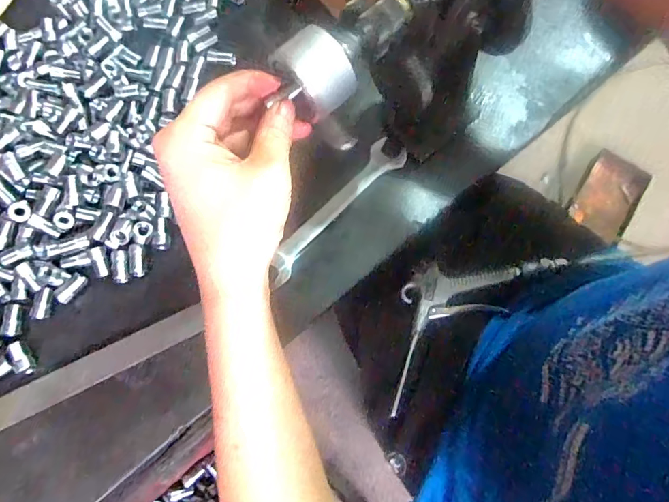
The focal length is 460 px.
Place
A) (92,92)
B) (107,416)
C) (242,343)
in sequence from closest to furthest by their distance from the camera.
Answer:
(242,343) < (107,416) < (92,92)

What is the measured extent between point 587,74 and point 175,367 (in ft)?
1.587

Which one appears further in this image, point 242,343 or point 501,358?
point 501,358

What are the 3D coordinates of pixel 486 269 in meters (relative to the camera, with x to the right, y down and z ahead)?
(0.170, 0.020, 0.515)

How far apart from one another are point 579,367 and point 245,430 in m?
0.225

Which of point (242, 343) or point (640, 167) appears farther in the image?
point (640, 167)

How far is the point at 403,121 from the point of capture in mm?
433

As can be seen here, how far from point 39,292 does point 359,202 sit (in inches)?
11.20

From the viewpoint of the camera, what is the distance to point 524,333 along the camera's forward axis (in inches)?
18.65

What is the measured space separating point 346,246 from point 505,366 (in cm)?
20.5

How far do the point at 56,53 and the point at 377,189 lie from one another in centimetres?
35.0

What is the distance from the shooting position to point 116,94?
0.442m

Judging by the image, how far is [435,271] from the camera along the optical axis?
52.0 cm

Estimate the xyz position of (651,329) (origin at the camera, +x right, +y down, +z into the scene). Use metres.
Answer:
(0.186, 0.046, 0.269)

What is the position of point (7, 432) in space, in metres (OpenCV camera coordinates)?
(-0.267, 0.148, 0.375)

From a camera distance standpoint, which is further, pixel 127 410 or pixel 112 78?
pixel 112 78

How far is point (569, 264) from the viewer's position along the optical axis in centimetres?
49.8

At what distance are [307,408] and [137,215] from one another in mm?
634

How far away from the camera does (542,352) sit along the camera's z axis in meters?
0.459

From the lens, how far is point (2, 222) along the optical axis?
1.289ft

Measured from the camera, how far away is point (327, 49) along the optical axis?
0.845ft

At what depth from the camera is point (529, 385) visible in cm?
44.5

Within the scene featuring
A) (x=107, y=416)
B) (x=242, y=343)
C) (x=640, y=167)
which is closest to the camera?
(x=242, y=343)
